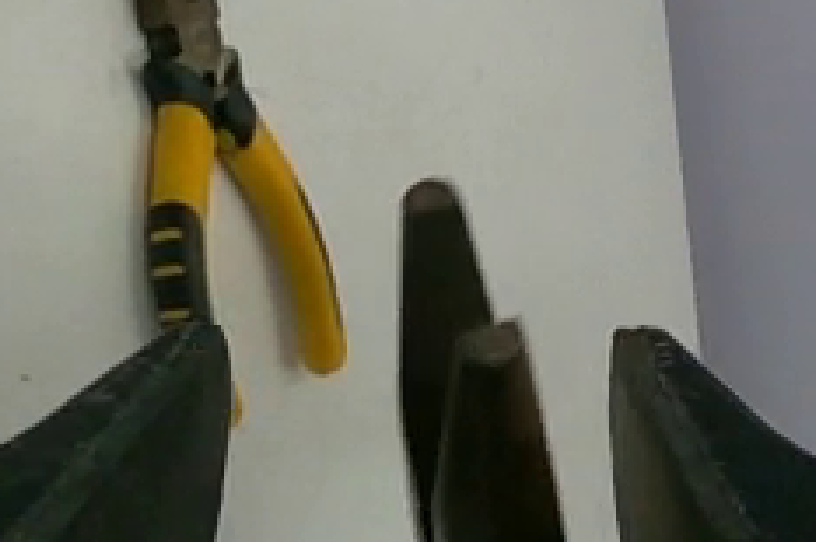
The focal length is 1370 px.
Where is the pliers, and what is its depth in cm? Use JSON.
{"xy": [204, 113], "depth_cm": 35.5}
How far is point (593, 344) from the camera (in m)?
0.613
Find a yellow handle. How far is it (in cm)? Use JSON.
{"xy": [260, 166], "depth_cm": 37.7}
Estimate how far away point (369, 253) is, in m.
0.445
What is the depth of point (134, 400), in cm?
11.7
